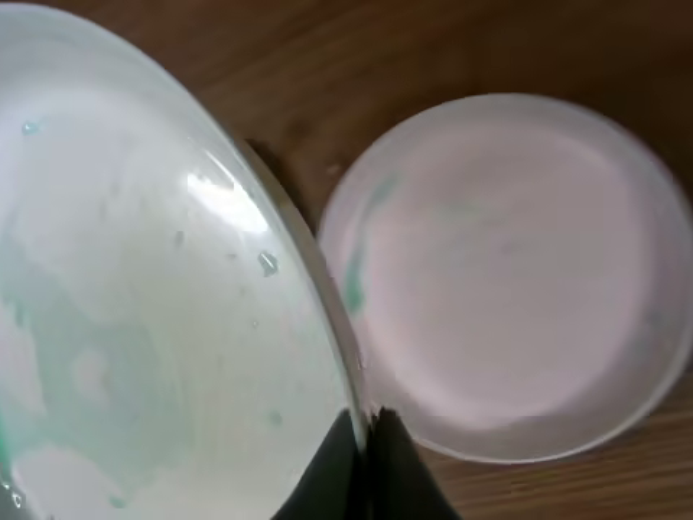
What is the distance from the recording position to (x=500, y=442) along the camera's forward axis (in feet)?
0.812

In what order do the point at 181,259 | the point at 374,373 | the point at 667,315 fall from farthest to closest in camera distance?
the point at 374,373 > the point at 667,315 > the point at 181,259

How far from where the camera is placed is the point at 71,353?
155 millimetres

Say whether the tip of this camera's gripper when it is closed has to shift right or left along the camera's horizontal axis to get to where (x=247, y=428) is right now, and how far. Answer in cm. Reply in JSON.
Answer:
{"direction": "left", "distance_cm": 3.1}

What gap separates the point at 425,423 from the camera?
10.60 inches

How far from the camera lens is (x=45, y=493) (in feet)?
0.564

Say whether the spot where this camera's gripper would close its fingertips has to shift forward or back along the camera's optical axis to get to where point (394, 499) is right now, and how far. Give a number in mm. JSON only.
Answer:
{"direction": "back", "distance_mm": 34}

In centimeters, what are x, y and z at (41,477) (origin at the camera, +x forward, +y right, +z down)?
(17.2, -10.9, 7.8)

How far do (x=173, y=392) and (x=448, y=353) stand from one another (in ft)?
0.537

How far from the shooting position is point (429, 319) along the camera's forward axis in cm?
26.3

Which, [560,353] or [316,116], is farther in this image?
[316,116]

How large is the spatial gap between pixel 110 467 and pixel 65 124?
109mm

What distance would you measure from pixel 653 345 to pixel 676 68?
13.5 centimetres

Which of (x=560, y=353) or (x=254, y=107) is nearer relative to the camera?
(x=560, y=353)

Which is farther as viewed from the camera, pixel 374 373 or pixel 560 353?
pixel 374 373

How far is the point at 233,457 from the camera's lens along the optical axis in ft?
0.436

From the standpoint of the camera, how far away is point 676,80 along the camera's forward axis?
0.215 m

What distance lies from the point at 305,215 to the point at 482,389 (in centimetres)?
14.5

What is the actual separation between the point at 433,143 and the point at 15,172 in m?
0.191

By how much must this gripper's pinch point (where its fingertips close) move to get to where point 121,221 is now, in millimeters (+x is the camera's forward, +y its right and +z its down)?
(36, -66, -45)

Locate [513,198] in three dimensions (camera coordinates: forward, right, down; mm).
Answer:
(245, 89, -33)

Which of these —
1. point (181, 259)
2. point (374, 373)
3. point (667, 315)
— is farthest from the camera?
point (374, 373)

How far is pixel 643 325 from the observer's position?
224mm

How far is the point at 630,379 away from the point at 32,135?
0.888 feet

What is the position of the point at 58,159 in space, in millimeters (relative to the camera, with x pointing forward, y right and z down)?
(138, -83, -29)

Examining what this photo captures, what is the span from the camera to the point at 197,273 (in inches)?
4.77

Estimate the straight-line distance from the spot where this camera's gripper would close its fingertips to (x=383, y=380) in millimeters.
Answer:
180
